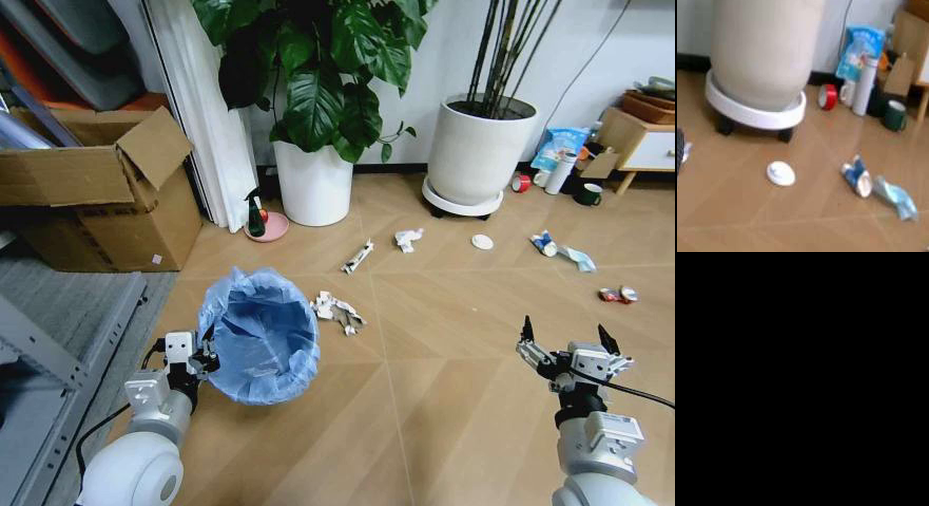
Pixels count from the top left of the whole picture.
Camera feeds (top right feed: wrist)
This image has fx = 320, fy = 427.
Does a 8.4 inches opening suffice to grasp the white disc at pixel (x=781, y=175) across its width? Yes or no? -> yes
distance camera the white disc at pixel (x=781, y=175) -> ~103.9 centimeters
